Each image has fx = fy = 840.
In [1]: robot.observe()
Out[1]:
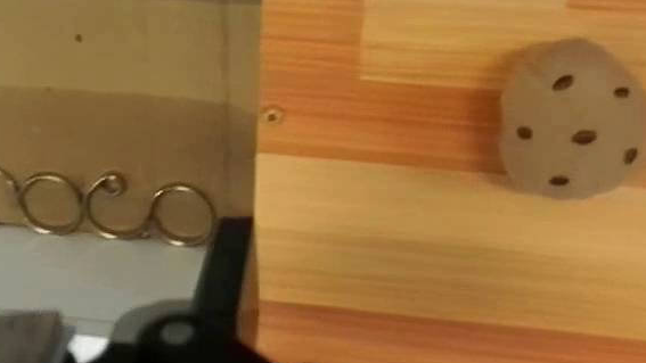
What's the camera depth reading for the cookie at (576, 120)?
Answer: 28.1cm.
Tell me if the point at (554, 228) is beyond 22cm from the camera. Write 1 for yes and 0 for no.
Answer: 1
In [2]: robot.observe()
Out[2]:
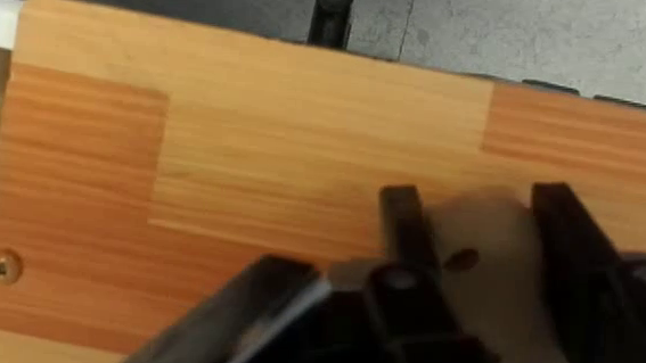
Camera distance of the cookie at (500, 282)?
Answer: 17.3cm.
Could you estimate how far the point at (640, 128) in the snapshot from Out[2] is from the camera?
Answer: 18.2cm.
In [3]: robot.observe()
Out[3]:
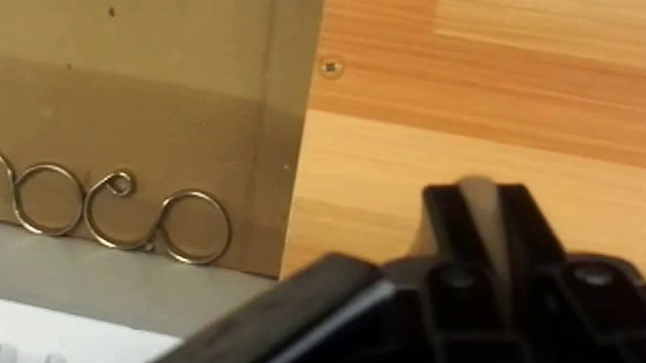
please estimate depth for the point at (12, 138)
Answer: 40.2cm.
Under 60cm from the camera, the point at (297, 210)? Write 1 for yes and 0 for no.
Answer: 1
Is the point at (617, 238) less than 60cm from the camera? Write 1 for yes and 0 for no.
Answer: 1
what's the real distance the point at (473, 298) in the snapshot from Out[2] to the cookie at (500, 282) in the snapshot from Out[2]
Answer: 0.6cm.
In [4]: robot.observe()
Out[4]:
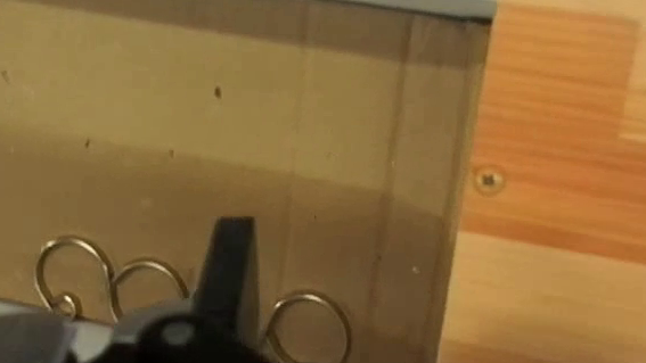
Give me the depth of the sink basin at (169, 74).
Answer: 34.2cm.
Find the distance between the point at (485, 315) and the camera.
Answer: 22.6cm.
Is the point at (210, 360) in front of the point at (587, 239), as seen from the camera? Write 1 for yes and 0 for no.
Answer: 1
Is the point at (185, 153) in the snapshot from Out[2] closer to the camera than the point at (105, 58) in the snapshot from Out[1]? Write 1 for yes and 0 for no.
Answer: 1
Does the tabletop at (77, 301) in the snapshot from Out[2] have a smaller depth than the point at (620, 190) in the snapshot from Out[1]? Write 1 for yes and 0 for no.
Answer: 1
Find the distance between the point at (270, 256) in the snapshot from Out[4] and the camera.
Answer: 34.9cm.
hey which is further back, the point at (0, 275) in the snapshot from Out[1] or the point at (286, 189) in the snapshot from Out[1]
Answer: The point at (0, 275) in the snapshot from Out[1].
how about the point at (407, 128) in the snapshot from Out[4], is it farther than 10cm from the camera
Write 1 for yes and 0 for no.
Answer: 1
